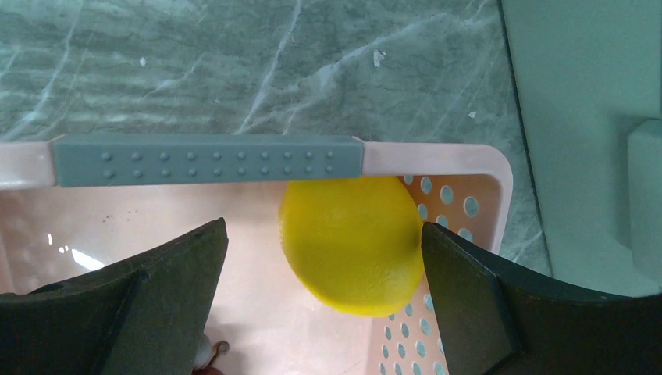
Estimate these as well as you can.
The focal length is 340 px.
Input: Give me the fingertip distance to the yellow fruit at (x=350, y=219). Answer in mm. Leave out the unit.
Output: 19
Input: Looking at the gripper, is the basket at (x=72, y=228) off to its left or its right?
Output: left
